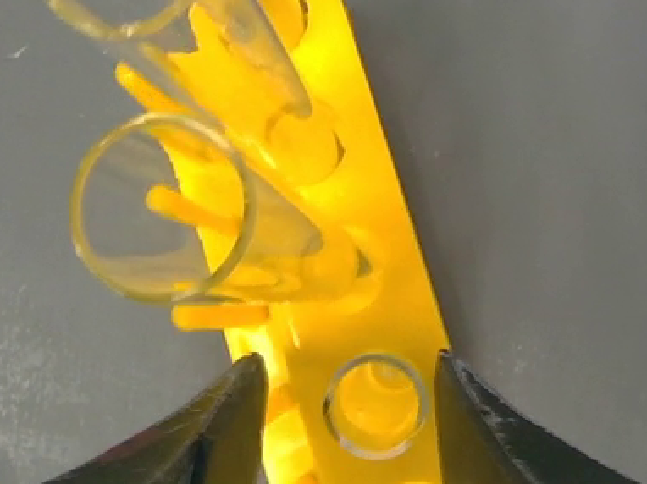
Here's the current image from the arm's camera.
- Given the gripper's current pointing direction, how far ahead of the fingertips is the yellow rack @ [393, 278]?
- Roughly 2.0 cm ahead of the tips.
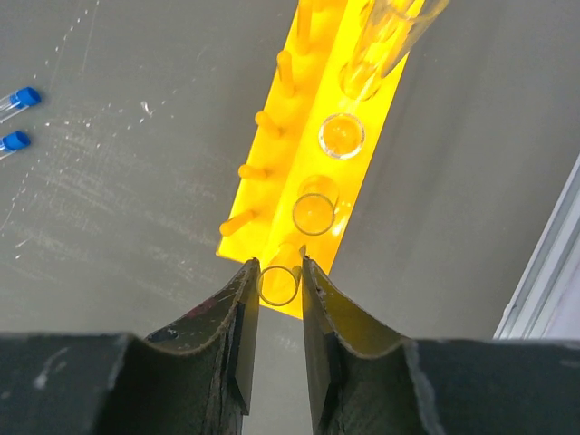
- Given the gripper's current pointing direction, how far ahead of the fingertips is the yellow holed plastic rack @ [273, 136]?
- Roughly 13.5 cm ahead of the tips.
